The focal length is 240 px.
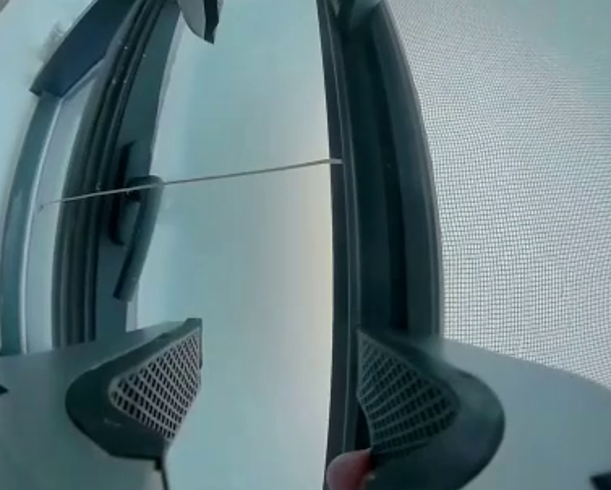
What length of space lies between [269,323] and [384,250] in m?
0.129

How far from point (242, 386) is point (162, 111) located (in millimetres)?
302

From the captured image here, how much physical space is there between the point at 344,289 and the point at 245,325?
5.11 inches

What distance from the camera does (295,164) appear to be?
7.86 inches

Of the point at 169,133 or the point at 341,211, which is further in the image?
the point at 169,133

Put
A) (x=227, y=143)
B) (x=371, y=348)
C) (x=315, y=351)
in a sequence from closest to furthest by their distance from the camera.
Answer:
1. (x=371, y=348)
2. (x=315, y=351)
3. (x=227, y=143)

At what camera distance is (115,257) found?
18.4 cm

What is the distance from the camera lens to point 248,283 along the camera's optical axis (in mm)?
199

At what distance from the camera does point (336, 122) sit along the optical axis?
0.106 meters

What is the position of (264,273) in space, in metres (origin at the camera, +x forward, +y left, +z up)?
(0.195, 0.032, -0.023)

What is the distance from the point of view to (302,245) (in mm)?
189

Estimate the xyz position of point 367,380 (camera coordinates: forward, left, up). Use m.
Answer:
(0.088, -0.023, -0.051)

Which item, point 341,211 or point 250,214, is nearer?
point 341,211

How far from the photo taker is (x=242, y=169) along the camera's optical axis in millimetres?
215

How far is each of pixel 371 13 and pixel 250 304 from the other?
0.713 ft

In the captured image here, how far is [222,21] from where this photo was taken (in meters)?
0.244

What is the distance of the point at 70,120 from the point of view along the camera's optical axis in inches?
18.24

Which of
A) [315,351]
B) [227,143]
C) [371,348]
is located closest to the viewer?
[371,348]

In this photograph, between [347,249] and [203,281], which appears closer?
[347,249]

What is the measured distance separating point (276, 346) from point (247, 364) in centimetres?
3.5

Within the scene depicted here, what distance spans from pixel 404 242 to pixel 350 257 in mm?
23

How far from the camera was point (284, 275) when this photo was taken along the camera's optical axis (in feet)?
0.627

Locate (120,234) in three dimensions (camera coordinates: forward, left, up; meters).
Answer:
(0.185, 0.166, 0.005)
